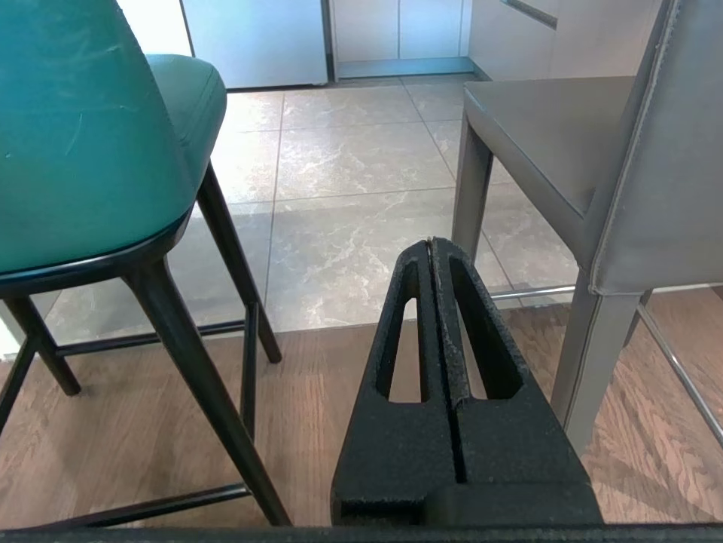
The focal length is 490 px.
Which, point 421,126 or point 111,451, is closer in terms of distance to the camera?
point 111,451

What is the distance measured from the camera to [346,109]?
7.121 feet

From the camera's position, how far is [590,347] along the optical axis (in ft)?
1.311

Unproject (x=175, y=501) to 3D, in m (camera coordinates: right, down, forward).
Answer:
(-0.249, 0.311, 0.669)

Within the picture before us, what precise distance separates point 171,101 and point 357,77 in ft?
7.061

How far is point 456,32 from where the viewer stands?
93.68 inches

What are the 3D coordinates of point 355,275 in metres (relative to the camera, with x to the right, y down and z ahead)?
(-0.011, 0.011, 1.244)

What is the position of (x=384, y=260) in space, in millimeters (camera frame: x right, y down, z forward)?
(65, -28, 1297)

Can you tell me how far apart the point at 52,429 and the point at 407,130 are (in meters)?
1.555

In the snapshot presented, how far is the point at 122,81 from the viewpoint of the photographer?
0.341 meters

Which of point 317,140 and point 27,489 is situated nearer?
point 27,489

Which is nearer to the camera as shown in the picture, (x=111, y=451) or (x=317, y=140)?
(x=111, y=451)

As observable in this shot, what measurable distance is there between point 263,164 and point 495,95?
50.25 inches

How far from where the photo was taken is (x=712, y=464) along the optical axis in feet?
2.587

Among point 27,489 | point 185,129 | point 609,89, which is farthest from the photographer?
point 27,489

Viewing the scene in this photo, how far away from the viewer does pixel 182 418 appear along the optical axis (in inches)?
36.39

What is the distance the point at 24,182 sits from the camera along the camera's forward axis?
0.342 m

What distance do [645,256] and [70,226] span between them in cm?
43.0

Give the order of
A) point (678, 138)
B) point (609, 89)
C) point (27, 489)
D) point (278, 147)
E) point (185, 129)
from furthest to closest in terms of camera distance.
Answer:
point (278, 147), point (27, 489), point (609, 89), point (185, 129), point (678, 138)

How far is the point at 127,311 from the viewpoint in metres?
1.170

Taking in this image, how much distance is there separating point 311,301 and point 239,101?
1469 millimetres

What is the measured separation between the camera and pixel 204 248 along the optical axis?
135.3 cm

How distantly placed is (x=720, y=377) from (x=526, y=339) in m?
0.383
